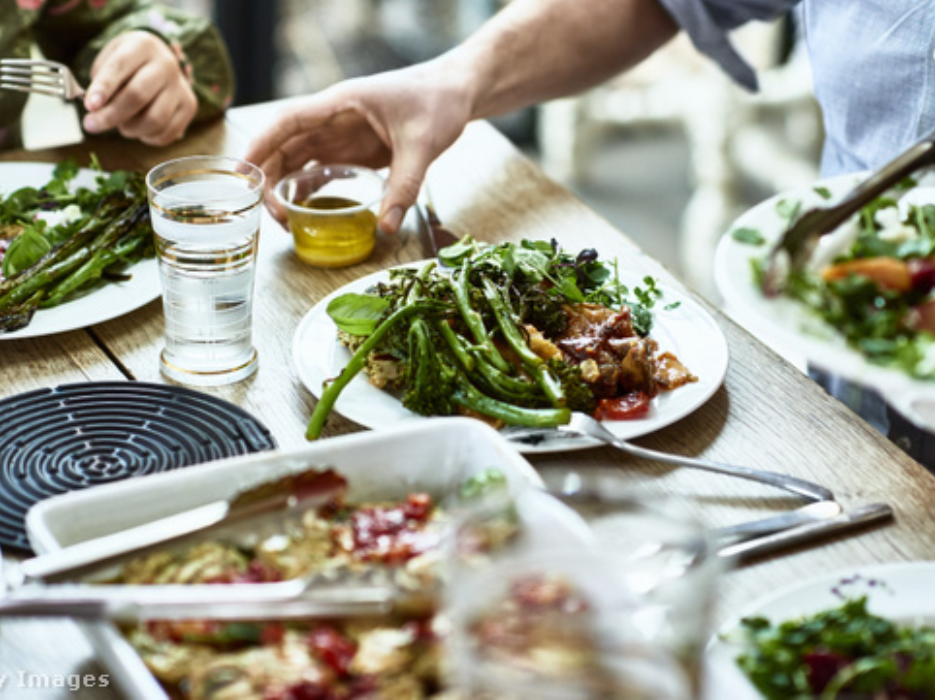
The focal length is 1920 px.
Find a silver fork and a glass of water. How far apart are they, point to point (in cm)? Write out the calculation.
Silver fork: at (623, 445), depth ≈ 112.7 cm
Glass of water: at (206, 264), depth ≈ 117.1 cm
Difference in the image plane ≈ 27.4 cm
Depth difference = 117.1 - 112.7 = 4.4 cm
Distance = sqrt(difference in the image plane^2 + depth difference^2) = sqrt(27.4^2 + 4.4^2) = 27.8 cm
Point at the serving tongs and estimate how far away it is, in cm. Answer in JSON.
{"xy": [200, 602], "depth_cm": 88.7}
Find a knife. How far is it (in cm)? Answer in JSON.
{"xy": [806, 534], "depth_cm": 106.6}
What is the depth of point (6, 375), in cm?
120.3
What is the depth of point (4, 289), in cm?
125.2
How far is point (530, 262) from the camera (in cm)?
124.1
